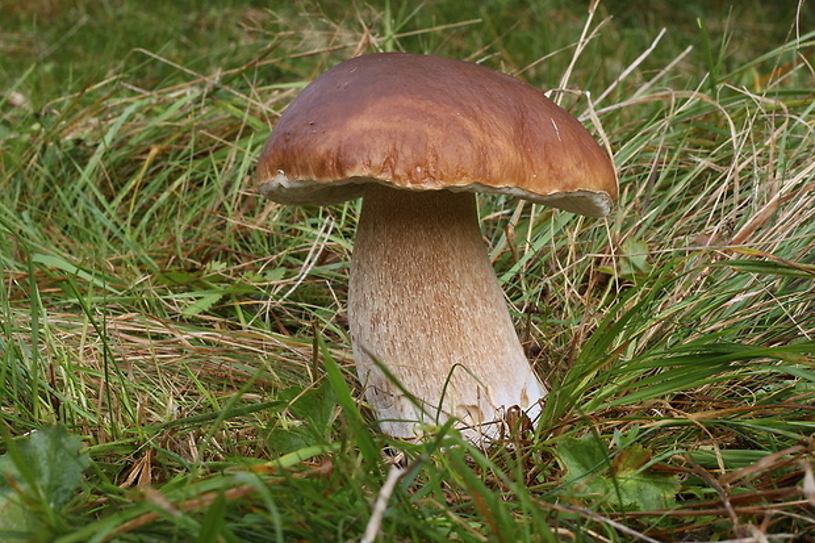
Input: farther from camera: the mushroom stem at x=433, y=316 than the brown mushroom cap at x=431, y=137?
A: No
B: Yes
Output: B: Yes
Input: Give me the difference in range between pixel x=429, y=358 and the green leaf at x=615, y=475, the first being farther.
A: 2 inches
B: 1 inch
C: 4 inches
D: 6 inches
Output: A: 2 inches
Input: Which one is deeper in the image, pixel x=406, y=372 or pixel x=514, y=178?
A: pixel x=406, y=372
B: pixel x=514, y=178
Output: A: pixel x=406, y=372
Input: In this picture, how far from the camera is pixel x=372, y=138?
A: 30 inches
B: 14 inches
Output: B: 14 inches
